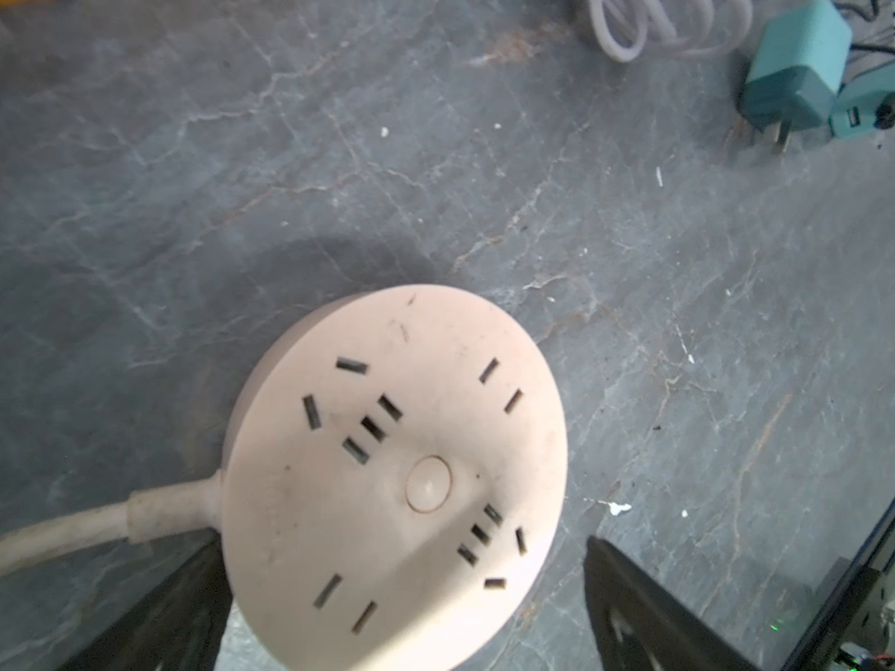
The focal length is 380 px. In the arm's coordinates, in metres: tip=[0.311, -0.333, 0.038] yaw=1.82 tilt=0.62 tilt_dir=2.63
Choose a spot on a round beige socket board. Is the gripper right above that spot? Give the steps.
Round beige socket board: pixel (397, 439)
Spot straight below the gripper: (407, 558)
Error right in the picture ~ -0.002 m
Error up in the picture ~ 0.028 m
Picture right, in the arm's axes = (cos(yaw), sin(yaw)) = (cos(1.82), sin(1.82)) = (-0.247, 0.969)
Picture up, in the arm's axes = (-sin(yaw), cos(yaw)) = (-0.969, -0.247)
Move = error right * picture right + error up * picture up = -0.002 * (-0.247, 0.969) + 0.028 * (-0.969, -0.247) = (-0.027, -0.009) m
Target = tip + move = (0.311, -0.333) + (-0.027, -0.009) = (0.284, -0.342) m
Distance to move = sqrt((-0.027)**2 + (-0.009)**2) = 0.028 m
Lined up (within 0.02 m)? 0.028 >= 0.02, so no
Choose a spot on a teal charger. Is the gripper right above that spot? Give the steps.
Teal charger: pixel (788, 96)
Spot straight below the gripper: (407, 558)
Error right in the picture ~ 0.226 m
Error up in the picture ~ 0.166 m
Picture right, in the arm's axes = (cos(yaw), sin(yaw)) = (cos(1.82), sin(1.82)) = (-0.247, 0.969)
Picture up, in the arm's axes = (-sin(yaw), cos(yaw)) = (-0.969, -0.247)
Move = error right * picture right + error up * picture up = 0.226 * (-0.247, 0.969) + 0.166 * (-0.969, -0.247) = (-0.217, 0.178) m
Target = tip + move = (0.311, -0.333) + (-0.217, 0.178) = (0.094, -0.155) m
Distance to move = sqrt((-0.217)**2 + 0.178**2) = 0.281 m
Lined up (within 0.02 m)? 0.281 >= 0.02, so no
